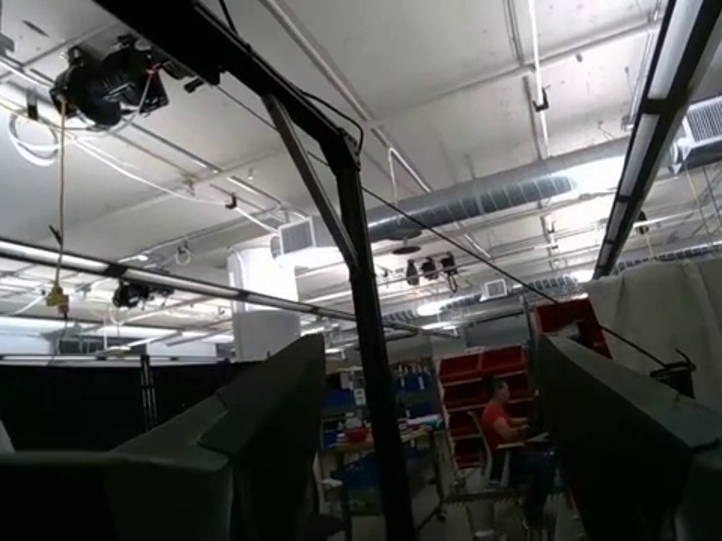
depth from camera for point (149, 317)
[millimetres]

5672 millimetres.

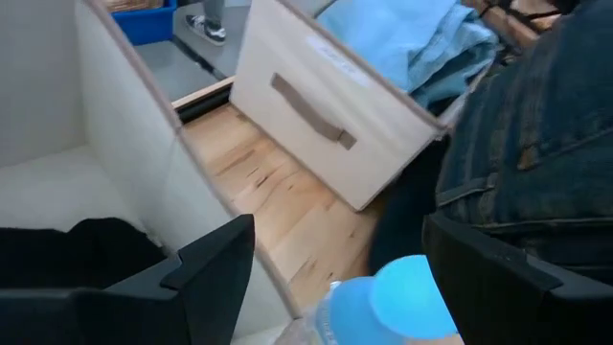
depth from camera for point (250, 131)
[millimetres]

508 millimetres.

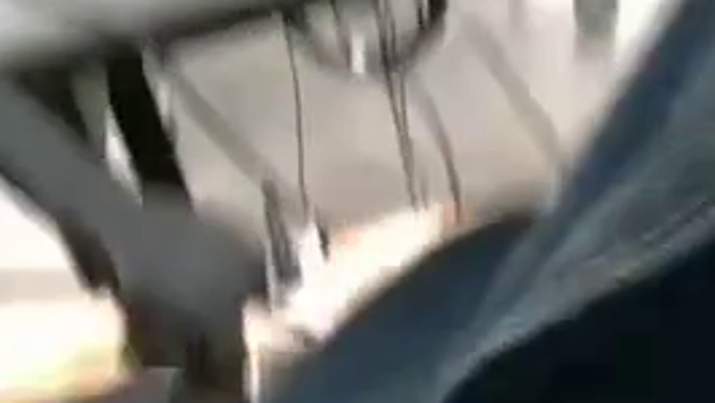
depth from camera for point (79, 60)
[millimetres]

759 millimetres.

